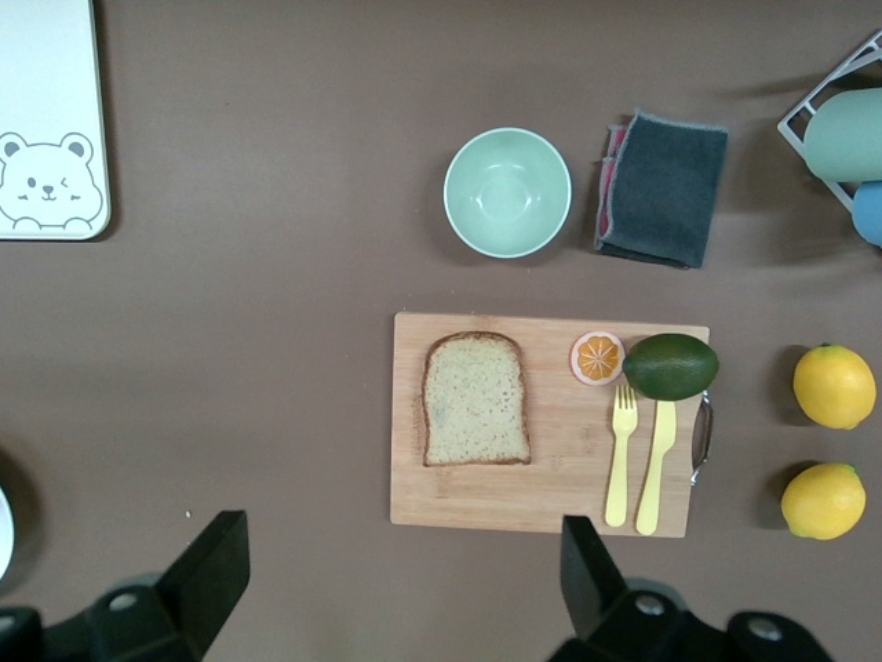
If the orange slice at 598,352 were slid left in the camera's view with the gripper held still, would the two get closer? Yes.
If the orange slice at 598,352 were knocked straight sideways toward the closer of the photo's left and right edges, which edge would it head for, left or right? Right.
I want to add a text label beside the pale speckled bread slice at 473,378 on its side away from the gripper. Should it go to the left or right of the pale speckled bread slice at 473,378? Right.
